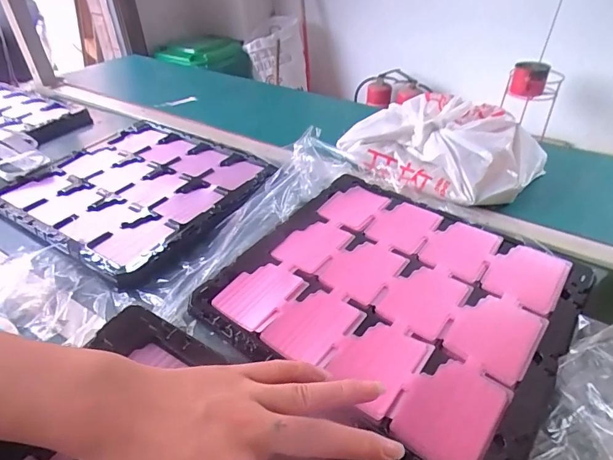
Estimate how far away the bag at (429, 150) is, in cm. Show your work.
Endpoints: (364, 118), (543, 174)
Real size ≈ 31.8 cm
Apparent size = √((543 - 364)² + (174 - 118)²) = 188 px
Focal length ≈ 410 px
Distance from the camera = focal length · real size / apparent size = 410 · 31.8 / 188 = 69.4 cm
